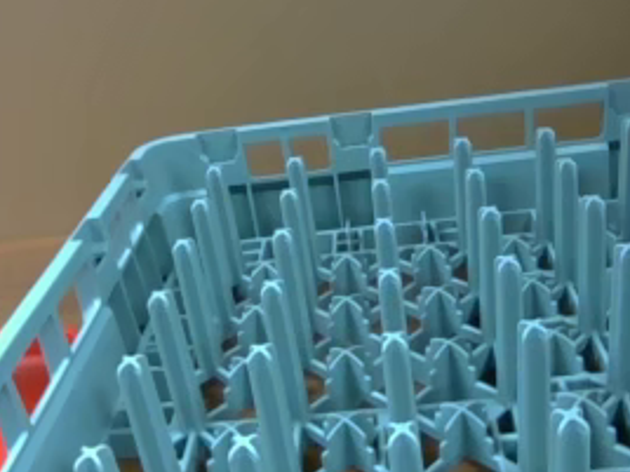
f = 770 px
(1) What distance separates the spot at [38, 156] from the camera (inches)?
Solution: 25.2 inches
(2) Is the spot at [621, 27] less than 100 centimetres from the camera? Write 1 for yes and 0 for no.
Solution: 1
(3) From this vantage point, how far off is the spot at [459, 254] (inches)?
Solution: 20.1 inches
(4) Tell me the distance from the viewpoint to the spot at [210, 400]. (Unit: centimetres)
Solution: 42.3 centimetres
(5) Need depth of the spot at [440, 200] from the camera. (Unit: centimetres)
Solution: 53.4 centimetres
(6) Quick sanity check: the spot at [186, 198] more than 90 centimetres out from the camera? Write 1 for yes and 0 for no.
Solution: 0
